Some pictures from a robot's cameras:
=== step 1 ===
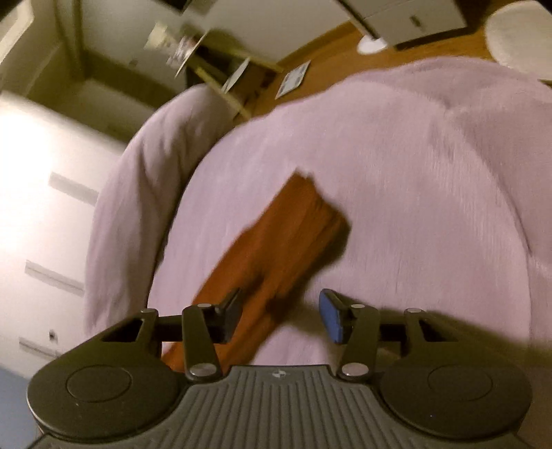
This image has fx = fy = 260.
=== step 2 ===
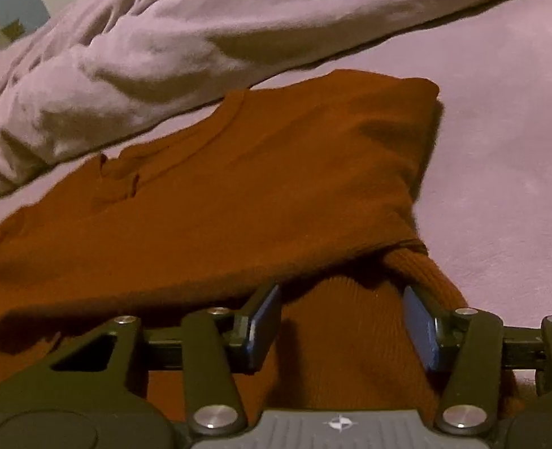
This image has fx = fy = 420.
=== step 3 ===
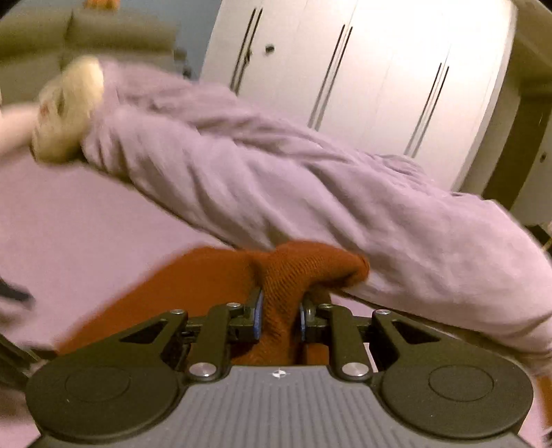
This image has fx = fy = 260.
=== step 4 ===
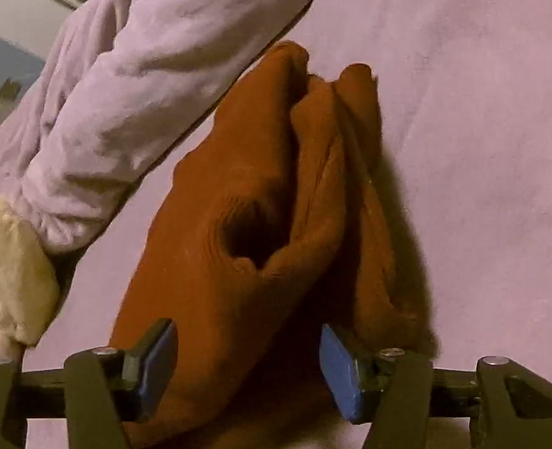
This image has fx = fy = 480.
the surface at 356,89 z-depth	248 millimeters
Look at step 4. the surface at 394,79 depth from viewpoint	261 millimeters
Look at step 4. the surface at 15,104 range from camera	1809 millimeters
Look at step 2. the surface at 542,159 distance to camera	181 millimeters
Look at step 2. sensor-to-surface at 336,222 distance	165 millimeters
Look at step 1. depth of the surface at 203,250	350 millimeters
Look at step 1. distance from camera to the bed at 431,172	129 millimeters
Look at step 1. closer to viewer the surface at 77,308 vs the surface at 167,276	the surface at 167,276
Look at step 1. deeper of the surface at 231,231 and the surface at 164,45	the surface at 164,45
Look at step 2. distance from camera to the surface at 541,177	174 millimeters
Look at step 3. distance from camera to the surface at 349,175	419 millimeters
